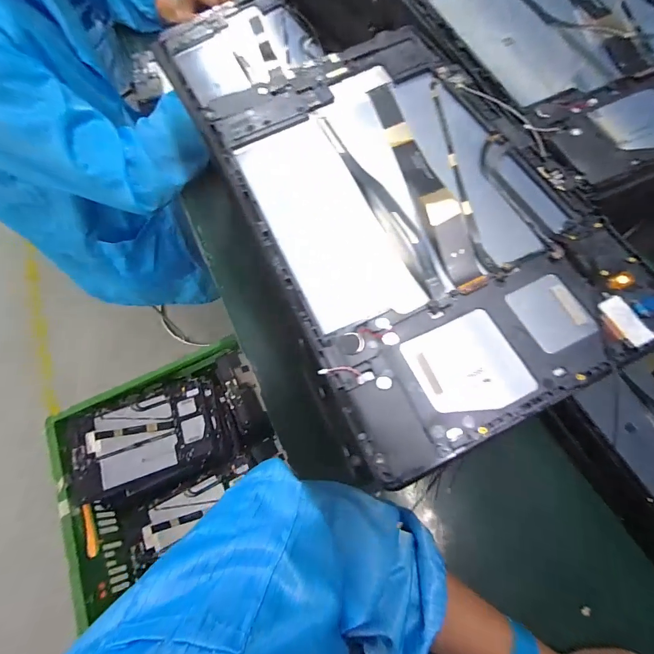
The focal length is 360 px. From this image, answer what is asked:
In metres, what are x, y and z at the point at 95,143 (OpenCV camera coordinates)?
(-0.306, -0.242, 0.486)

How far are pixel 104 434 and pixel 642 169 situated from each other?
2.776 ft

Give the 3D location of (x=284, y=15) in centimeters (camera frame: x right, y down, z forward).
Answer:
(-4.5, -33.9, 39.5)

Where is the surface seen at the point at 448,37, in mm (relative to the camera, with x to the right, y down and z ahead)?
(82, -194, 242)

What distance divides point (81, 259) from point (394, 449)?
0.85m

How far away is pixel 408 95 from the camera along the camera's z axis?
0.22 m

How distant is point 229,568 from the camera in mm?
212

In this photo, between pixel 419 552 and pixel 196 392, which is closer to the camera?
pixel 419 552

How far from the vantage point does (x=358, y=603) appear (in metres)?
0.26

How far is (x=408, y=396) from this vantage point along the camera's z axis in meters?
0.15

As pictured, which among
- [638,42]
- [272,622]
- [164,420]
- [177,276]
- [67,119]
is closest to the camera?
[272,622]

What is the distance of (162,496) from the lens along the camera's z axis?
72.6cm

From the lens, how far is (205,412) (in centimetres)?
71.9

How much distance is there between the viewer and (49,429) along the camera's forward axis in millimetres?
743

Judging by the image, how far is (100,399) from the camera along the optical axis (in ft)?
2.53

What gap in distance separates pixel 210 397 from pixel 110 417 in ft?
0.62

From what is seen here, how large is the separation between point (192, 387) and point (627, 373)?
676 millimetres

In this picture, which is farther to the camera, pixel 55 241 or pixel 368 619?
pixel 55 241

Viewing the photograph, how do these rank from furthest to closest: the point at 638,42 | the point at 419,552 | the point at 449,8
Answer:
the point at 419,552, the point at 449,8, the point at 638,42

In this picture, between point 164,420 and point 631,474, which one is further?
point 164,420

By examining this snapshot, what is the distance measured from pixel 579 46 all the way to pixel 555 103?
0.05 m

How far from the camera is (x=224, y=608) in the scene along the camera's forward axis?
0.607 ft

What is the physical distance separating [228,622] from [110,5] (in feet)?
3.57
